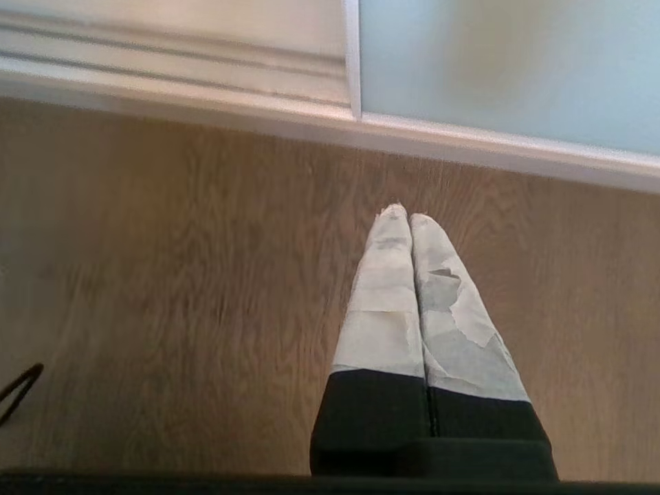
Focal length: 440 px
distance camera the spot at (576,159)
In centimeters, please. Tell me briefly.
I'd say 58.5 cm.

Looking at this photo, what's the depth of the spot at (251,315)? In centimeters, please. Tell me briefly.
I'd say 64.7 cm.

Estimate the distance from the camera to the spot at (215,250). In centimeters, please. Tell me briefly.
About 66.7 cm from the camera.

